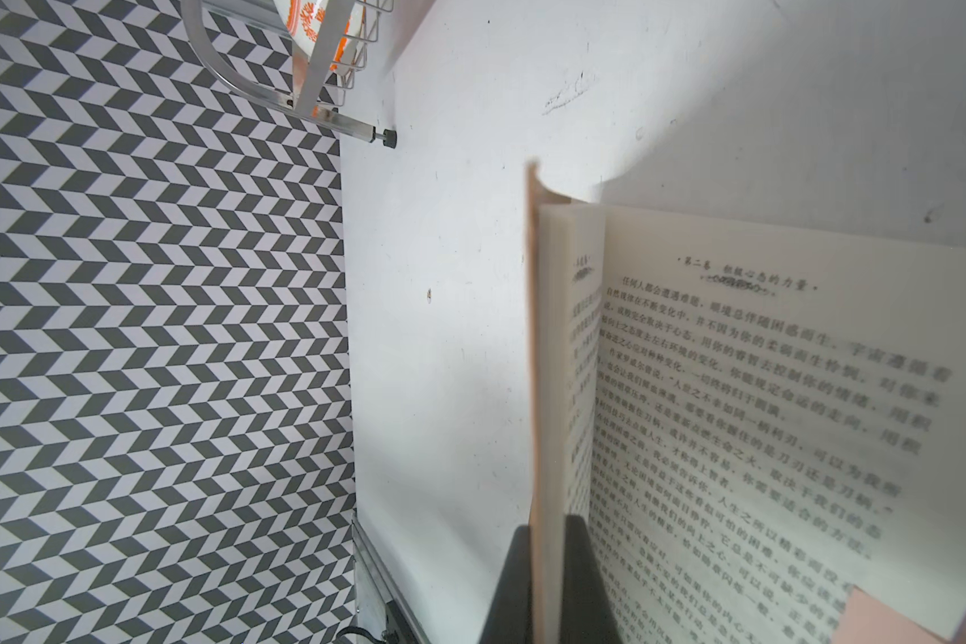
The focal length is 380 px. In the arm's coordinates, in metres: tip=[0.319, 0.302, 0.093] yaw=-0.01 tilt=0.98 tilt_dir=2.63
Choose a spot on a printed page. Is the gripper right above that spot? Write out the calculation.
Printed page: pixel (771, 405)
Going straight down, the gripper lands at: (678, 449)
Error right in the image ≈ 0.030 m
Error up in the image ≈ 0.023 m
Image right, in the arm's axes = (cos(yaw), sin(yaw)) = (cos(-0.01), sin(-0.01)) = (1.000, -0.010)
Image up, in the arm's axes = (-sin(yaw), cos(yaw)) = (0.010, 1.000)
Move = error right × image right + error up × image up = 0.030 × (1.000, -0.010) + 0.023 × (0.010, 1.000) = (0.030, 0.023) m
Target = tip + move = (0.319, 0.302) + (0.030, 0.023) = (0.349, 0.325) m
Length of the move = √(0.030² + 0.023²) = 0.038 m
Lined up (within 0.02 m)? 0.038 ≥ 0.02, so no
